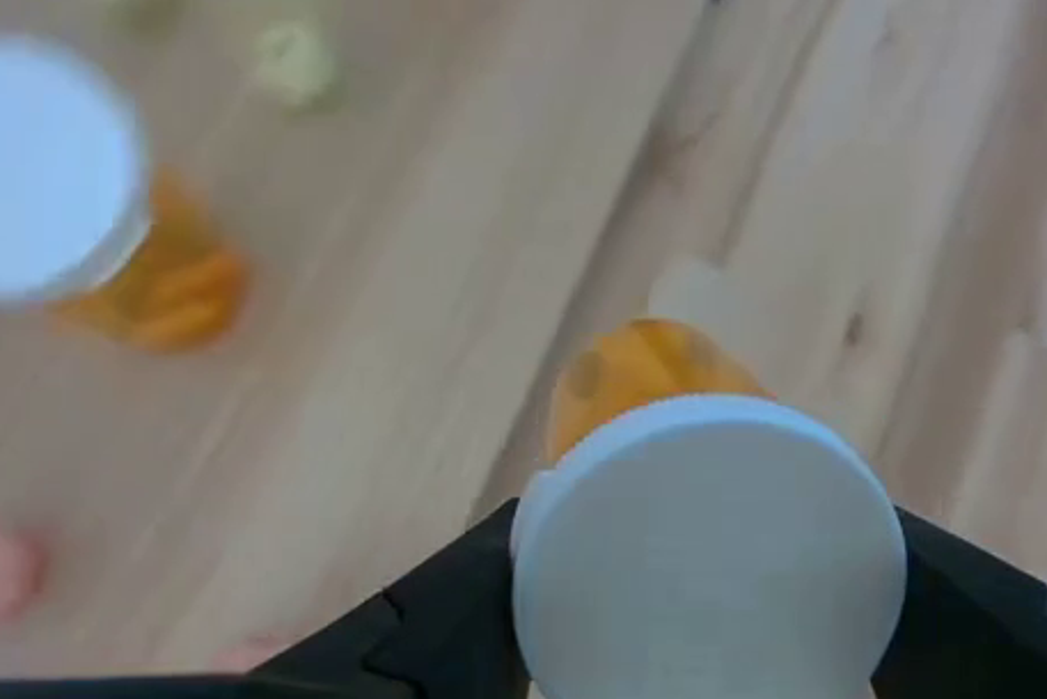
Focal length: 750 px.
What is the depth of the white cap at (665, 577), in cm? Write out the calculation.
Real span ≈ 4.4 cm
Endpoints: (516, 577), (903, 577)
Span in the image = 903 − 516 = 387 px
Distance = focal length × real span ÷ span in the image = 750 × 4.4 ÷ 387 = 8.5 cm
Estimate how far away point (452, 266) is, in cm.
20.4
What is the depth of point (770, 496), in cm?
8.1
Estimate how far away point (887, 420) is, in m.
0.265
